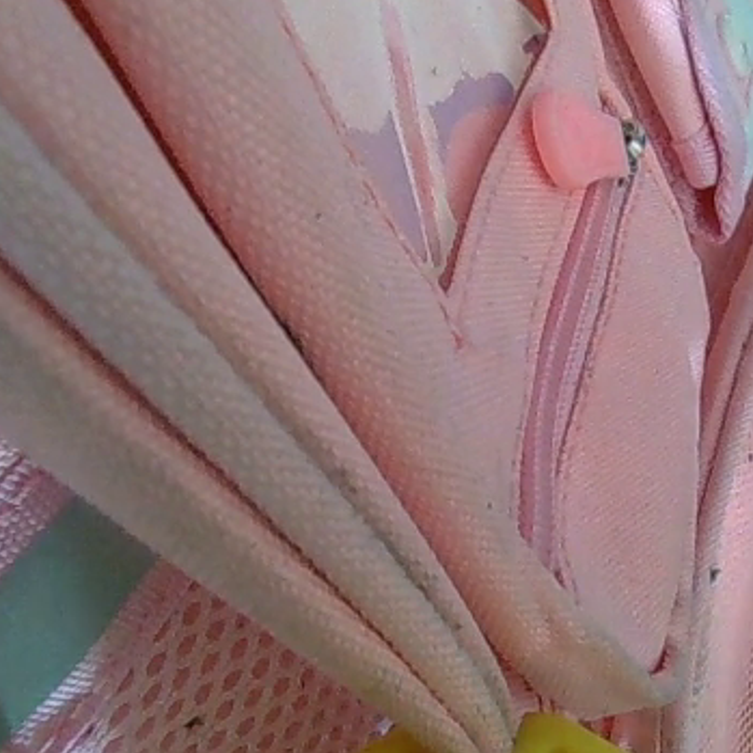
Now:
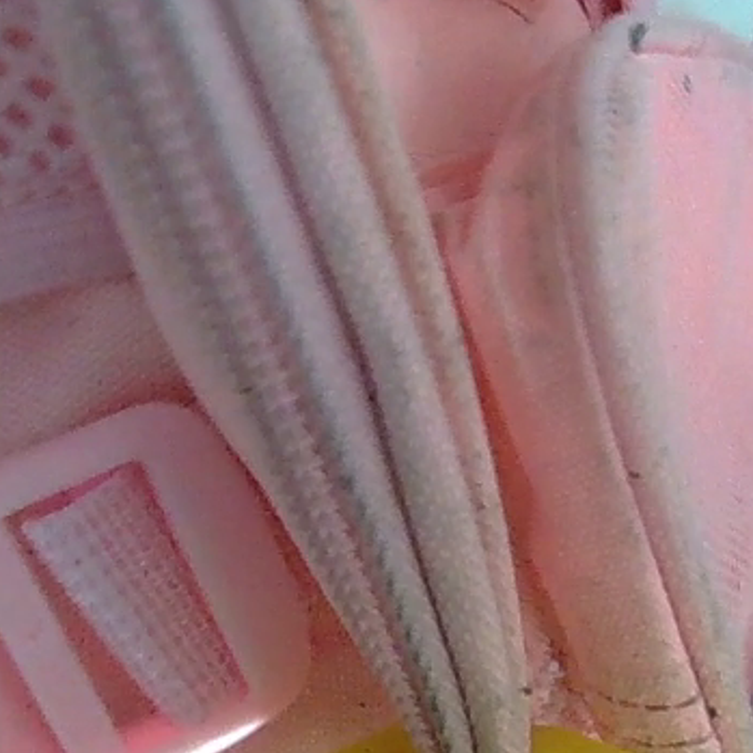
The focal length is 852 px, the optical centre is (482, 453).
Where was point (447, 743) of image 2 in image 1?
moved
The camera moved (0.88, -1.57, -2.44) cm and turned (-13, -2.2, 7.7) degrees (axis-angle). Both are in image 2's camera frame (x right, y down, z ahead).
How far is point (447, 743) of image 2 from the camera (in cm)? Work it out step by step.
In image 1: it moved, so can't triangulate
Estimated depth ≈ 7.2 cm
